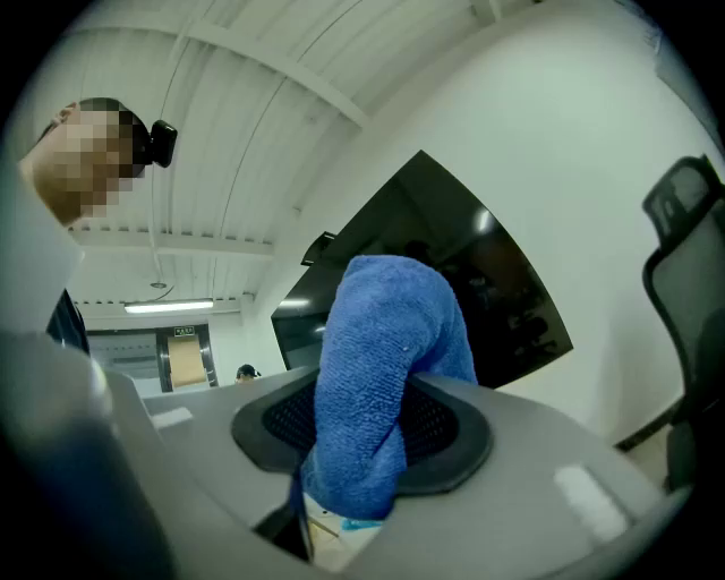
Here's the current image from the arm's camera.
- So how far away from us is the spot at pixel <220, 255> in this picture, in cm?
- 158.0cm
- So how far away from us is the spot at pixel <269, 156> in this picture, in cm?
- 119.0cm
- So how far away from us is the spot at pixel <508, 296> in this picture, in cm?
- 34.3cm
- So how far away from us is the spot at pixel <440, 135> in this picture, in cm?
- 79.7cm
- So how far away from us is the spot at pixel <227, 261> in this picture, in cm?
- 196.6cm
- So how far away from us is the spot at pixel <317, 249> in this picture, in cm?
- 88.4cm
